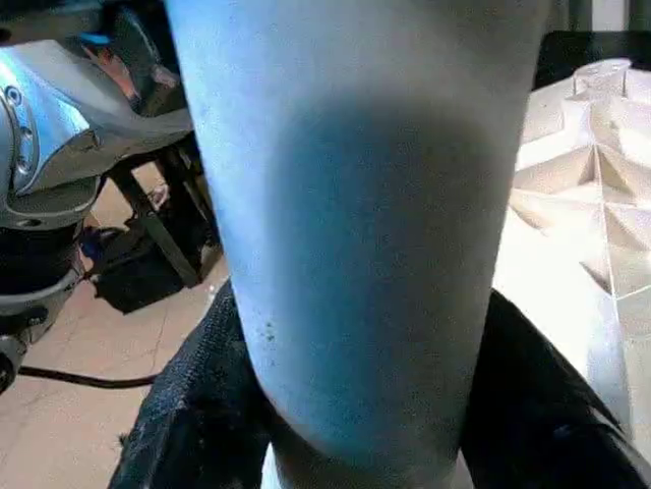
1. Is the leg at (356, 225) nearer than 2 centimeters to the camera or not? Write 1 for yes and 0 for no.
0
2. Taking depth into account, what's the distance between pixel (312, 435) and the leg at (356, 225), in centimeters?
Roughly 4.3 centimeters in a straight line.
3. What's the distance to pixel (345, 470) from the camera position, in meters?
The camera is 0.074 meters from pixel (345, 470).
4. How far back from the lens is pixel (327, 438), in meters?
Close to 0.070 meters.
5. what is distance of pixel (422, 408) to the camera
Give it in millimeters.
About 67 millimeters.
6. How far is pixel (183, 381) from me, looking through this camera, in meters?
Looks like 0.065 meters.
